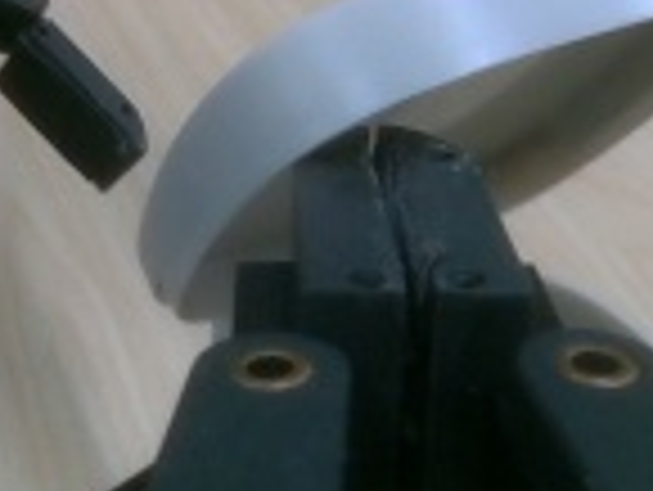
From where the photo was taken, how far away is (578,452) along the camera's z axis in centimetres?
6.4

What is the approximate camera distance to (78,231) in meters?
0.313

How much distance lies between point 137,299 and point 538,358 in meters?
0.236

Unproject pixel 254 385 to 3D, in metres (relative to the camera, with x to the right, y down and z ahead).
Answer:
(-0.005, 0.010, 0.071)

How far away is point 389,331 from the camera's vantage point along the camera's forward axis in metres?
0.080

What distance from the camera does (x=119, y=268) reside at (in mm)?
305

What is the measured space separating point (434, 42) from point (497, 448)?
0.046 meters

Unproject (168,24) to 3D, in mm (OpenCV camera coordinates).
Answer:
(-67, -93, 402)

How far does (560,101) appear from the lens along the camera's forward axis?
0.184m

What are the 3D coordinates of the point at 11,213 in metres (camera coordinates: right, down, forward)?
(-0.103, -0.010, 0.317)

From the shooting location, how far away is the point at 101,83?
234 mm

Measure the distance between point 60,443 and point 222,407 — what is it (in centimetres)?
20.6

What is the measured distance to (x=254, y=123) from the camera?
11.6cm

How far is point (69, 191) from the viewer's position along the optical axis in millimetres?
326

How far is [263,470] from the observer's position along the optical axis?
0.203ft

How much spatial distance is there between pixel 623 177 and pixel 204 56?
0.548ft

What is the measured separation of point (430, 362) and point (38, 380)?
0.214 meters
